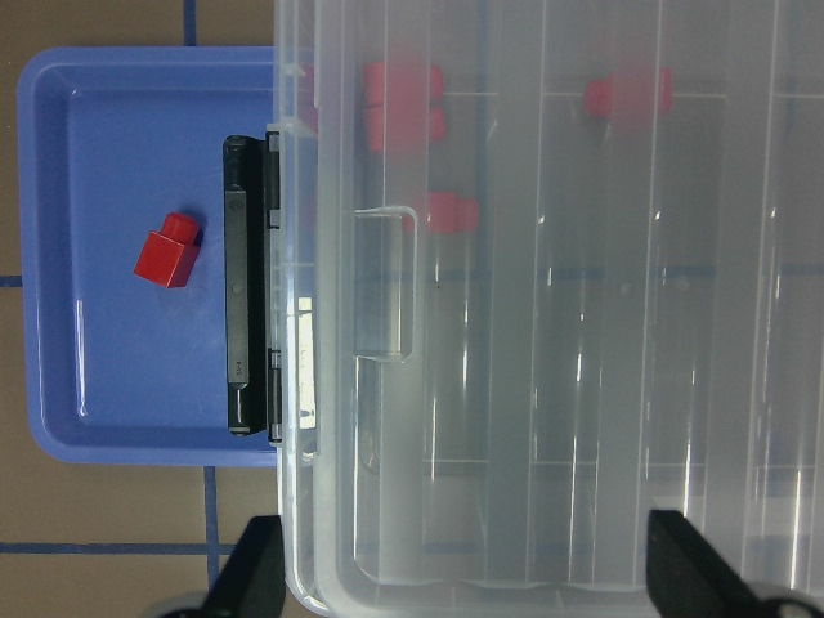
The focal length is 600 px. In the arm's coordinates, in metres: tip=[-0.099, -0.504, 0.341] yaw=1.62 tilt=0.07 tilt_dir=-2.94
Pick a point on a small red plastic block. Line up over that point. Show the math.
Small red plastic block: pixel (170, 251)
Spot straight below the gripper: (438, 363)
Error right in the image: about -0.209 m
Error up in the image: about 0.095 m
Image right, in the arm's axes = (cos(yaw), sin(yaw)) = (cos(1.62), sin(1.62)) = (-0.049, 0.999)
Image up, in the arm's axes = (-sin(yaw), cos(yaw)) = (-0.999, -0.049)
Move = error right * image right + error up * image up = -0.209 * (-0.049, 0.999) + 0.095 * (-0.999, -0.049) = (-0.085, -0.213) m
Target = tip + move = (-0.099, -0.504) + (-0.085, -0.213) = (-0.184, -0.717) m
Length of the move = sqrt((-0.085)^2 + (-0.213)^2) = 0.229 m
Lined up before the move (within 0.02 m)? 0.229 >= 0.02, so no
